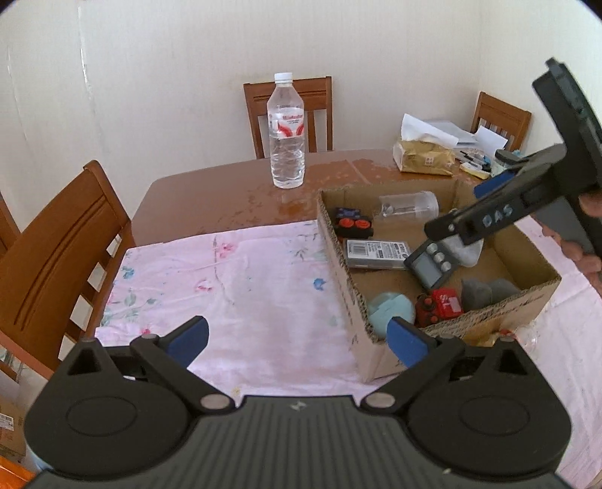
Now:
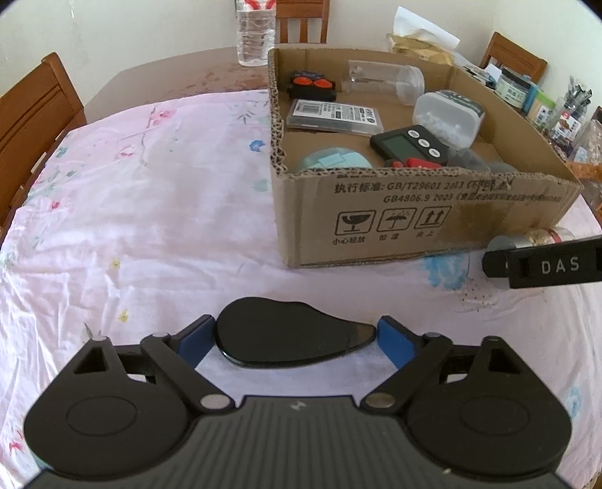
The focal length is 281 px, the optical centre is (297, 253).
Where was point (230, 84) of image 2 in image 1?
[274, 212]
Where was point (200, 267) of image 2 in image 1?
[306, 389]
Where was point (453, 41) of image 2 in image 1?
[452, 139]
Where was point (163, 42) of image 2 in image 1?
[181, 138]
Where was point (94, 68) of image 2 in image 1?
[114, 160]
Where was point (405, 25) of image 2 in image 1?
[411, 131]
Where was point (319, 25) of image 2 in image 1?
[324, 117]
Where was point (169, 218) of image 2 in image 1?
[271, 353]
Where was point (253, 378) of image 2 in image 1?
hidden
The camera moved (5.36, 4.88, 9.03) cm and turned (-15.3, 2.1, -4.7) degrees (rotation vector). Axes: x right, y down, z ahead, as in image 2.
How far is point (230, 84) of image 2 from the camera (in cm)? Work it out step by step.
In image 1: (274, 212)
Lens distortion: too large to triangulate
Estimated depth ≈ 34.3 cm
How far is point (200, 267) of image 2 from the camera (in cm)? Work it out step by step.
In image 1: (306, 389)
Lens distortion: too large to triangulate
Estimated depth ≈ 17.2 cm
